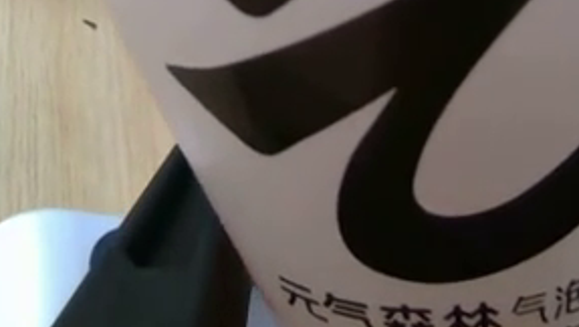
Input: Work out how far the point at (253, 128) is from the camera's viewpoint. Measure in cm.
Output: 6.4 cm
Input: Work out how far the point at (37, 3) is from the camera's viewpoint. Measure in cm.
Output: 27.0 cm
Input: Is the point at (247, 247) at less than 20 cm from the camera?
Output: yes
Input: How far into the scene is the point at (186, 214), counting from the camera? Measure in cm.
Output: 9.3 cm
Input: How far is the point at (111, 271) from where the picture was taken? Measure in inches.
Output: 3.3 in
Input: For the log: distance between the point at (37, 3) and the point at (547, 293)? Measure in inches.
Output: 9.8 in
